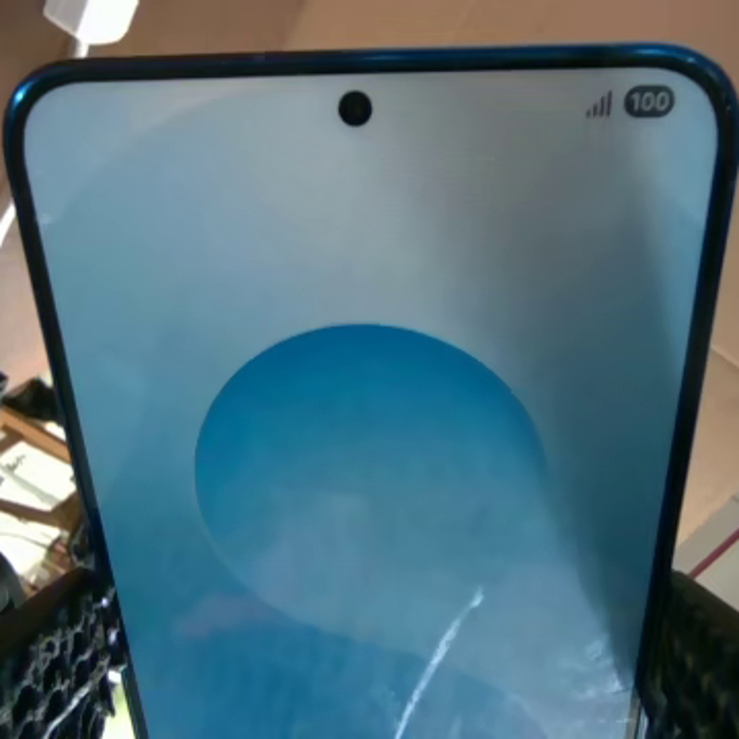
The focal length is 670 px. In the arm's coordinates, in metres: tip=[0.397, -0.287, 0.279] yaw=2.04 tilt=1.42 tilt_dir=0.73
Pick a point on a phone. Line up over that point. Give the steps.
Phone: pixel (370, 413)
Spot straight below the gripper: (377, 605)
Gap right in the picture ≈ 0.025 m
Gap up in the picture ≈ 0.007 m
Picture right, in the arm's axes = (cos(yaw), sin(yaw)) = (cos(2.04), sin(2.04)) = (-0.452, 0.892)
Picture up, in the arm's axes = (-sin(yaw), cos(yaw)) = (-0.892, -0.452)
Move = gap right × picture right + gap up × picture up = 0.025 × (-0.452, 0.892) + 0.007 × (-0.892, -0.452) = (-0.018, 0.019) m
New position = tip + move = (0.397, -0.287) + (-0.018, 0.019) = (0.379, -0.268) m
Length of the move = √((-0.018)² + 0.019²) = 0.026 m
Lined up before the move (within 0.02 m)? 0.026 ≥ 0.02, so no
